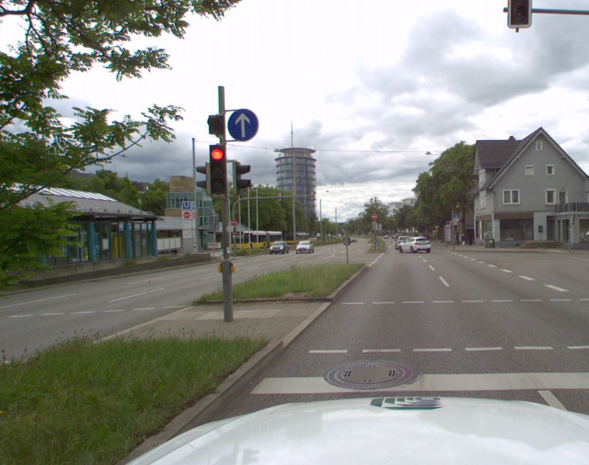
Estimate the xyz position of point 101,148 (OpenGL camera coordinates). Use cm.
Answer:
(-149, 67, -399)

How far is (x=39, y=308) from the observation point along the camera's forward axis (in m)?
13.1

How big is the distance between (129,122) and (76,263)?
2184cm

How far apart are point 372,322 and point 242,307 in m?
3.48

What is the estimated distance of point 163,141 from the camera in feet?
13.2

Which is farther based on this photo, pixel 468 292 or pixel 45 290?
pixel 45 290

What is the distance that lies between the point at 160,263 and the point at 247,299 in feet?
66.1

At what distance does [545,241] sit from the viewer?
38343 millimetres

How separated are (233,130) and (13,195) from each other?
14.9 ft

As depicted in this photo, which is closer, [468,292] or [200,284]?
[468,292]

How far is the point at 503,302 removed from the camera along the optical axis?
8.83m

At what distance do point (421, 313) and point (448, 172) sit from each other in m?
53.6

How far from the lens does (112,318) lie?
10081 mm

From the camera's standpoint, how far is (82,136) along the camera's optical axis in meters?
4.04

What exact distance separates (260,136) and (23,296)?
521 inches

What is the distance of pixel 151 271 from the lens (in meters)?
27.7

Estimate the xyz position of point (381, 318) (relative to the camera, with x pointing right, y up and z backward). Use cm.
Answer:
(165, -159, -775)

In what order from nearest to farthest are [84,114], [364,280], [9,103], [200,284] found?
[9,103], [84,114], [364,280], [200,284]

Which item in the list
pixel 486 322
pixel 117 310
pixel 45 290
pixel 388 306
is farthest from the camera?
pixel 45 290

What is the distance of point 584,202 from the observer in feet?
111

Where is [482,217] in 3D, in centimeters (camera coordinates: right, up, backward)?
(2168, 168, -4578)

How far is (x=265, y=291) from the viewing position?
422 inches

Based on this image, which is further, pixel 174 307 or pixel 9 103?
pixel 174 307
